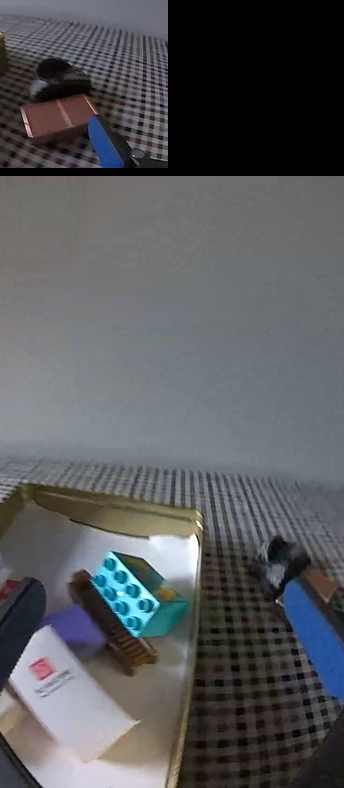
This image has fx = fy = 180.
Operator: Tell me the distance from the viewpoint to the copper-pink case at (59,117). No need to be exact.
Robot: approx. 17 cm
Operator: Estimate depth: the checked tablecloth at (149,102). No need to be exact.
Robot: approx. 22 cm
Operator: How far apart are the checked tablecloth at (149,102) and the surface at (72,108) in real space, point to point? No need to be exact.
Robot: approx. 11 cm
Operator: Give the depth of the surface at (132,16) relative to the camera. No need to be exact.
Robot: approx. 37 cm
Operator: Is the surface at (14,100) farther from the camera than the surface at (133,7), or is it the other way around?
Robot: the surface at (133,7)
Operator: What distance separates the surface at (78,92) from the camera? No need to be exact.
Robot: approx. 20 cm
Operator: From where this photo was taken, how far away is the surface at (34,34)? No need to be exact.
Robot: approx. 33 cm
